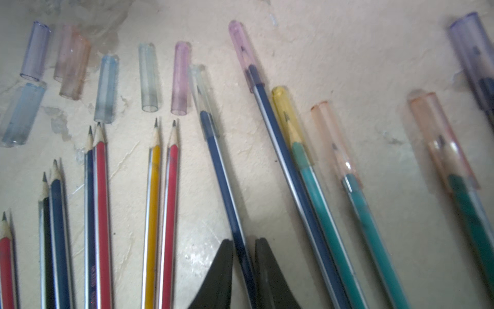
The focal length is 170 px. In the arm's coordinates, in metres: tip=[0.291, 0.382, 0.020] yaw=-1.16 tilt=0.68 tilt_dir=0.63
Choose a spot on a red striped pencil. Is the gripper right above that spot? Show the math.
Red striped pencil: at (102, 218)
Where the gripper would land: (245, 251)
Gap right in the picture ≈ -0.097 m
Gap up in the picture ≈ 0.014 m
Picture right, in the arm's axes = (cos(yaw), sin(yaw)) = (cos(-1.16), sin(-1.16)) = (0.399, -0.917)
Picture up, in the arm's axes = (-sin(yaw), cos(yaw)) = (0.917, 0.399)
Move = gap right · picture right + gap up · picture up = -0.097 · (0.399, -0.917) + 0.014 · (0.917, 0.399) = (-0.026, 0.095) m
Target = tip + move = (0.291, 0.382) + (-0.026, 0.095) = (0.265, 0.477) m
Distance to move = √((-0.026)² + 0.095²) = 0.098 m
Lined up (within 0.02 m)? 0.098 ≥ 0.02, so no
